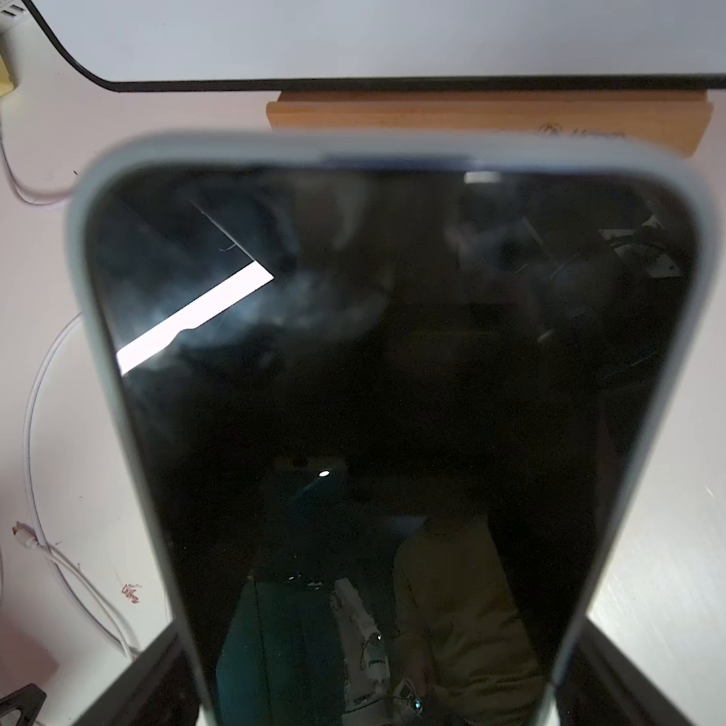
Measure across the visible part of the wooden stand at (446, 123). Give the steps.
Physical size ≈ 18.9 cm
Opposite edges: (270, 123), (707, 123)
Apparent size = 707 - 270 = 437 px
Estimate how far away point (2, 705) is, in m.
0.298
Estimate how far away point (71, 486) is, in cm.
33.5
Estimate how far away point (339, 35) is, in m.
0.197
